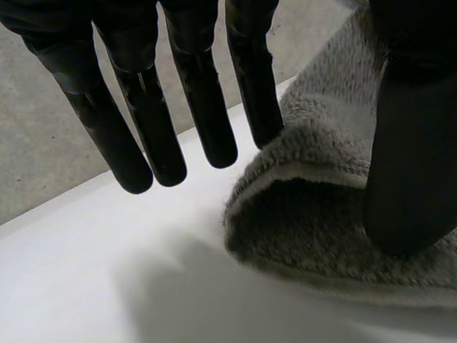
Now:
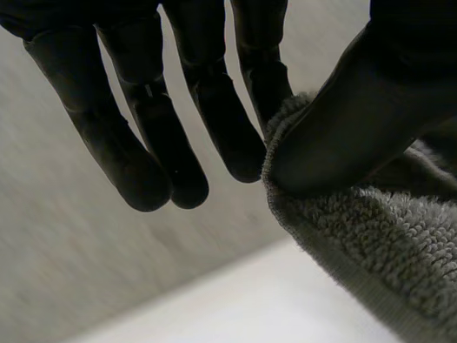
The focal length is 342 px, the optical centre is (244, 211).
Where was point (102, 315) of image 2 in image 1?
[56, 185]
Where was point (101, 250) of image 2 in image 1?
[41, 119]
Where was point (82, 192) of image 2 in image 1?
[5, 53]
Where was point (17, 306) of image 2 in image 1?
out of view
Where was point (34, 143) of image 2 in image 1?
out of view
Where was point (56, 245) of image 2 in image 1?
out of view
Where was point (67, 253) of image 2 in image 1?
[4, 123]
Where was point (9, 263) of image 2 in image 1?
out of view
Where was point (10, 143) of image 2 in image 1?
out of view
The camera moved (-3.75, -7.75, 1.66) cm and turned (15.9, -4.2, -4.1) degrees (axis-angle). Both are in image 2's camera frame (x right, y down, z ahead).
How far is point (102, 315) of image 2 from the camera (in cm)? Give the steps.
In image 1: (56, 185)
Lens distortion: small
Corrected for the turn = (56, 185) rotated by (-15.9, 4.2, 4.1) degrees = (84, 268)
Shift in y = 268 - 315 = -47 px
Pixels from centre = 268 - 211 = 57 px
Depth = (focal length · move down - pixels from centre · move ahead) / shift = (342 · (-7.75) - 57 · 1.66) / (-47) = (-2650.5 - 94.62) / (-47) = -2745.12 / (-47) = 58.4 cm
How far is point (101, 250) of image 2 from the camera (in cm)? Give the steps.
In image 1: (41, 119)
Lens distortion: small
Corrected for the turn = (41, 119) rotated by (-15.9, 4.2, 4.1) degrees = (84, 205)
Shift in y = 205 - 250 = -45 px
Pixels from centre = 205 - 211 = -6 px
Depth = (focal length · move down - pixels from centre · move ahead) / shift = (342 · (-7.75) - (-6) · 1.66) / (-45) = (-2650.5 - (-9.96)) / (-45) = -2640.54 / (-45) = 58.7 cm
